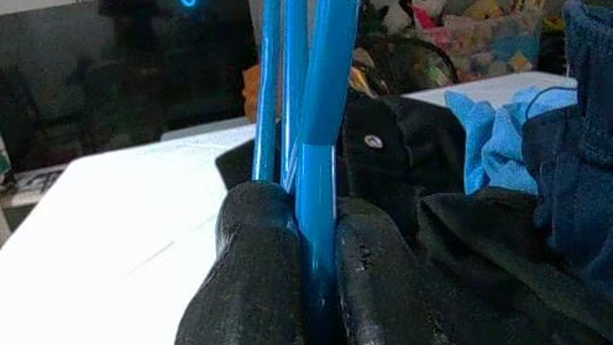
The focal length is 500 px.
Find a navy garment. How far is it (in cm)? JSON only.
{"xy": [593, 153], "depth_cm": 19.2}
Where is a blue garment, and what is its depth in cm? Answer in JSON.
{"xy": [494, 160], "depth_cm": 28.1}
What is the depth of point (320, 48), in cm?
7.5
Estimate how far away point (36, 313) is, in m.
0.432
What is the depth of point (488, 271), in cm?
21.7
